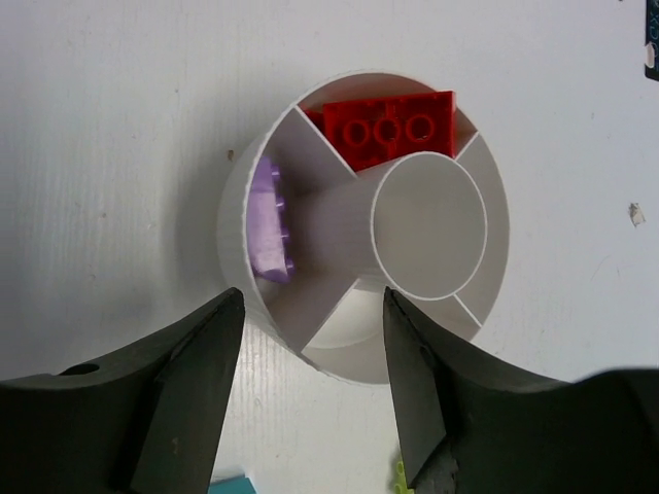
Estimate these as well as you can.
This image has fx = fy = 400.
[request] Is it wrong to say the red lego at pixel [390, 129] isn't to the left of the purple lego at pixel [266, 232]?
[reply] no
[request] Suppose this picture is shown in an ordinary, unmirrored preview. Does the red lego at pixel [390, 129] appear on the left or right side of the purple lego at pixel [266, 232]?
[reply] right
